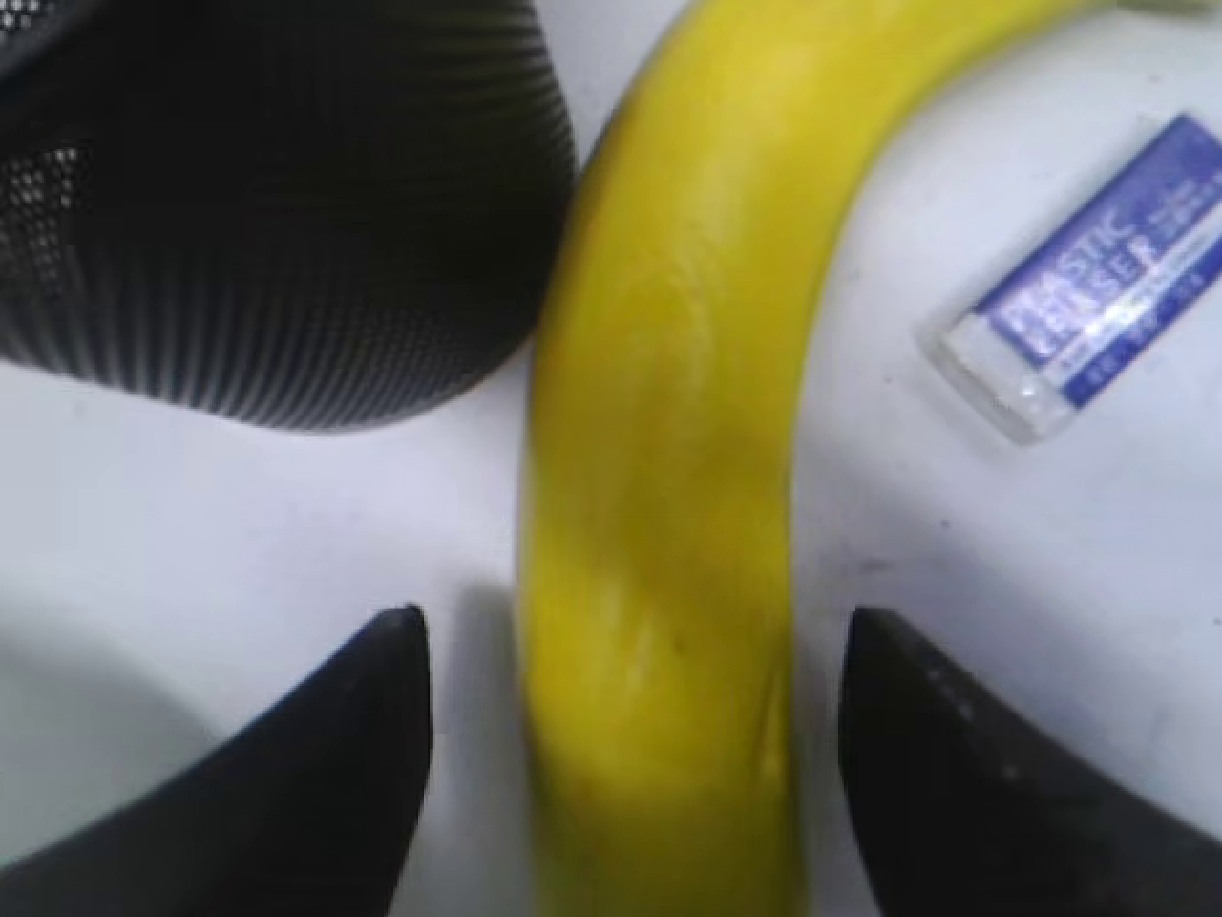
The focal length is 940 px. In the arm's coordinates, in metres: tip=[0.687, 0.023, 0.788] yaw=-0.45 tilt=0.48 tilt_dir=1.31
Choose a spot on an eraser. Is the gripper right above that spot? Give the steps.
Eraser: pixel (1087, 281)
Spot straight below the gripper: (632, 701)
Error right in the picture: about 0.062 m
Error up in the picture: about 0.056 m
Picture right, in the arm's axes = (cos(yaw), sin(yaw)) = (cos(-0.45), sin(-0.45)) = (0.900, -0.435)
Picture up, in the arm's axes = (-sin(yaw), cos(yaw)) = (0.435, 0.900)
Move = error right * picture right + error up * picture up = 0.062 * (0.900, -0.435) + 0.056 * (0.435, 0.900) = (0.080, 0.023) m
Goal = tip + move = (0.687, 0.023) + (0.080, 0.023) = (0.767, 0.046) m
Length of the move = sqrt(0.080^2 + 0.023^2) = 0.083 m
Lined up (within 0.02 m)? 0.083 >= 0.02, so no
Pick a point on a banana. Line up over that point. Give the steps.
Banana: pixel (669, 480)
Spot straight below the gripper: (632, 701)
Error right in the picture: about 0.006 m
Error up in the picture: about 0.027 m
Picture right, in the arm's axes = (cos(yaw), sin(yaw)) = (cos(-0.45), sin(-0.45)) = (0.900, -0.435)
Picture up, in the arm's axes = (-sin(yaw), cos(yaw)) = (0.435, 0.900)
Move = error right * picture right + error up * picture up = 0.006 * (0.900, -0.435) + 0.027 * (0.435, 0.900) = (0.017, 0.022) m
Goal = tip + move = (0.687, 0.023) + (0.017, 0.022) = (0.704, 0.045) m
Length of the move = sqrt(0.017^2 + 0.022^2) = 0.028 m
Lined up to begin with (within 0.02 m)? 0.028 >= 0.02, so no
